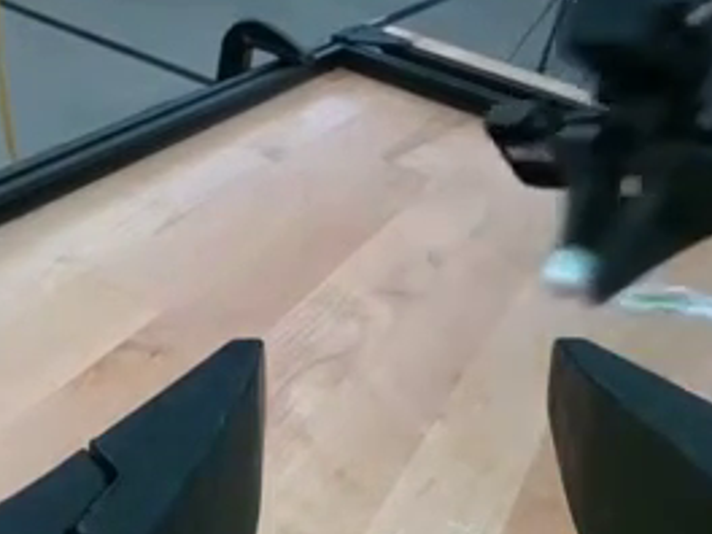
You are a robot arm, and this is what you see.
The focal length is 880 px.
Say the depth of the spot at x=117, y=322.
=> 418 mm
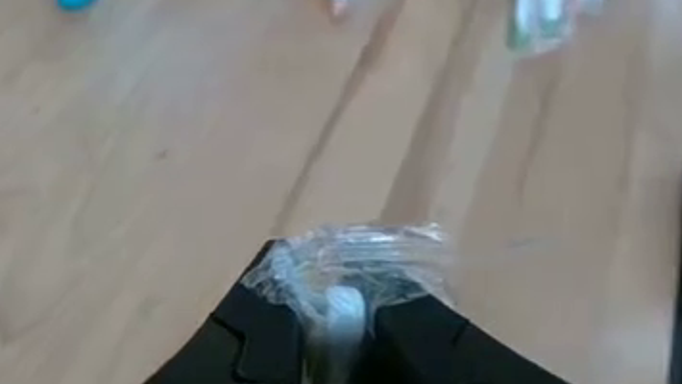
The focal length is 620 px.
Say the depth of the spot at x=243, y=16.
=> 340 mm
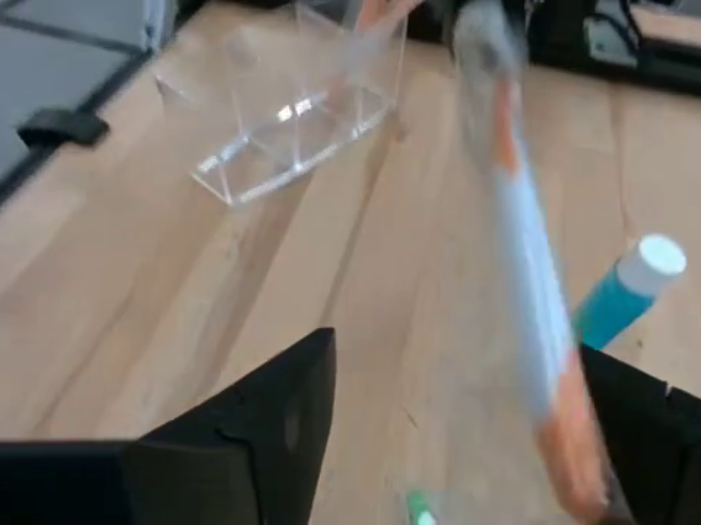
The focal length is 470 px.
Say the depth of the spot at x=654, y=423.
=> 59 mm
